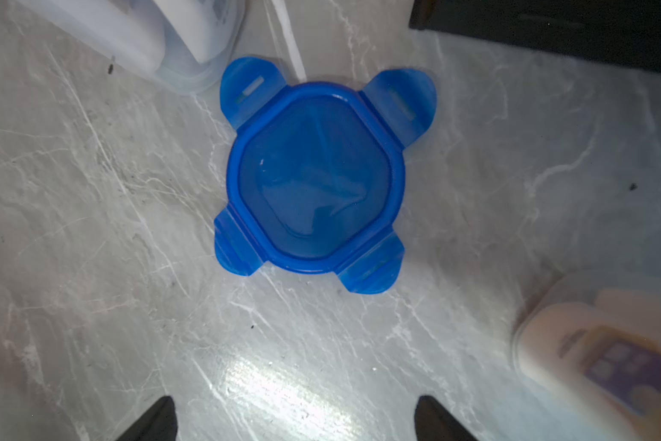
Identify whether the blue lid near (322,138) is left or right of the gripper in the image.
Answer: right
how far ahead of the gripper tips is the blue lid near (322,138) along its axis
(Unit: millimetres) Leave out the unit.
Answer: 84
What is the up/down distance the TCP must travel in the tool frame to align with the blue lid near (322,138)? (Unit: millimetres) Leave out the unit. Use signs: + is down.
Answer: -70
